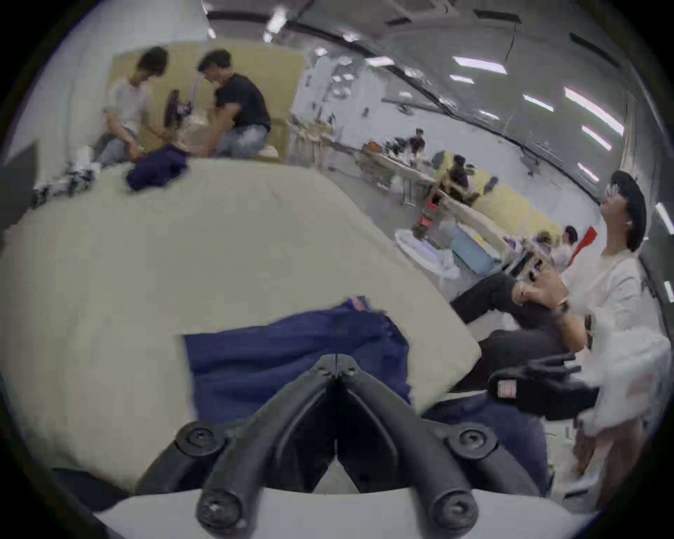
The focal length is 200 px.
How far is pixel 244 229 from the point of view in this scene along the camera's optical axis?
446 mm

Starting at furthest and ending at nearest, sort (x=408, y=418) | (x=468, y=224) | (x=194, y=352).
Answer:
(x=468, y=224) → (x=194, y=352) → (x=408, y=418)

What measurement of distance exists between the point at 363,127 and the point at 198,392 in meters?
8.539

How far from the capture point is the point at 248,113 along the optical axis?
1.006 metres

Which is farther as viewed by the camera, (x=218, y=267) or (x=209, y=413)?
(x=218, y=267)

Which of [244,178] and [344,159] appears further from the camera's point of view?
[344,159]

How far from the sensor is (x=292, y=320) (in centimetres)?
29.8

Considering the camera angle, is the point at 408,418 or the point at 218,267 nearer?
the point at 408,418

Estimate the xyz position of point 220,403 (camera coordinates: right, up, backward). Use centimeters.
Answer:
(-13.7, -15.8, -17.5)

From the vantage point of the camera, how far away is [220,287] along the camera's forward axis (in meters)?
0.307

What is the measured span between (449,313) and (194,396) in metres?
0.561

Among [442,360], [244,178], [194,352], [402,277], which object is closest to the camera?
[194,352]

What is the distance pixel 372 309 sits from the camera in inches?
15.56

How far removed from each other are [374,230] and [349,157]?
5.405 meters

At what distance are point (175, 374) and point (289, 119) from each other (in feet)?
6.937

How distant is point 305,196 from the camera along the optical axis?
713 mm

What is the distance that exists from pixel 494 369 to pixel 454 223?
261.7cm

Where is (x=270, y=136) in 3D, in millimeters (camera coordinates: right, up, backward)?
(-576, 1169, -1422)

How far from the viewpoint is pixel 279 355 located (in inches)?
9.57

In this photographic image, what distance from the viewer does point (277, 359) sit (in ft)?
0.789

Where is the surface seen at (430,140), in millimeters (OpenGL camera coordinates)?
(3307, 4596, -5551)

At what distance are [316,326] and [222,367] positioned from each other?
0.486 ft

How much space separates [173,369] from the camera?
18.1 cm
